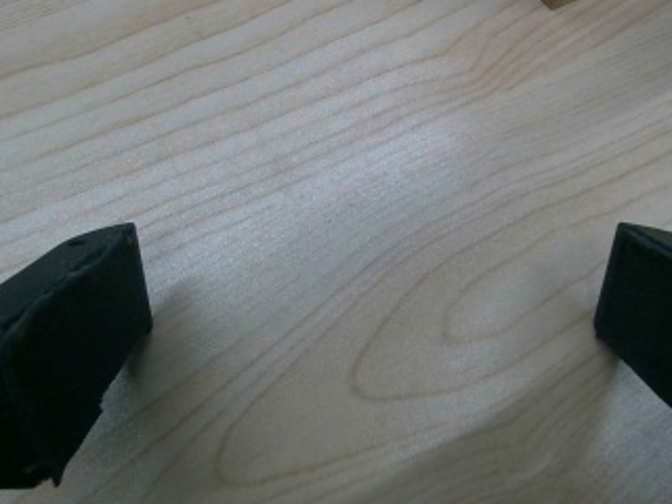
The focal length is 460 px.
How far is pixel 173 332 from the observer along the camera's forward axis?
97 mm

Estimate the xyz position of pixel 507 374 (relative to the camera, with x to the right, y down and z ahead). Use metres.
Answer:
(0.036, 0.026, 0.094)

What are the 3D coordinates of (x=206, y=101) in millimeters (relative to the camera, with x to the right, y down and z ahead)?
(-34, -39, 118)

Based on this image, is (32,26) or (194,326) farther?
(32,26)

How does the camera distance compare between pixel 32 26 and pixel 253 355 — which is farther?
pixel 32 26

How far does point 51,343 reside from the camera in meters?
0.060

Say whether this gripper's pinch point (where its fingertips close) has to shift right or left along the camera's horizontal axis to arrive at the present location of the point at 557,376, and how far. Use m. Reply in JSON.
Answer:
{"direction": "right", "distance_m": 0.035}

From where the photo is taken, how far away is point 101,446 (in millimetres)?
89

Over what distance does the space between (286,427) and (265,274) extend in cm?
3.3

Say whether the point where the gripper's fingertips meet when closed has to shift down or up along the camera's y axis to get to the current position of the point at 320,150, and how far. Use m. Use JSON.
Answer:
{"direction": "up", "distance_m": 0.027}

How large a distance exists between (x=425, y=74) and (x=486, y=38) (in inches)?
0.89

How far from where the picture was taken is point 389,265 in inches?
4.04

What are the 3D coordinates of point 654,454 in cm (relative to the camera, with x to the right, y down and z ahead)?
(6.3, 4.0, 8.9)

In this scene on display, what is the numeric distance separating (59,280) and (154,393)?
0.124ft

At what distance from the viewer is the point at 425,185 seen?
110 millimetres

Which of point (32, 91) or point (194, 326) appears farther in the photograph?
point (32, 91)

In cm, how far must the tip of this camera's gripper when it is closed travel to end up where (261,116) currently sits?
4.8

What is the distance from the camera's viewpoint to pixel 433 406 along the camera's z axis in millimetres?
92

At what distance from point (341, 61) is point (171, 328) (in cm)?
8.2

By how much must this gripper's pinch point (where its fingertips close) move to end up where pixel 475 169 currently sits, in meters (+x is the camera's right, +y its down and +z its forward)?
(0.023, -0.022, 0.000)

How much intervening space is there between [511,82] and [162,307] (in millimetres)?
105

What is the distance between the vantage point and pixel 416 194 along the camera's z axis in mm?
109

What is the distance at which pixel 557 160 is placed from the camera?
0.371 feet

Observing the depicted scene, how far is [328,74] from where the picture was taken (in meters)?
0.122
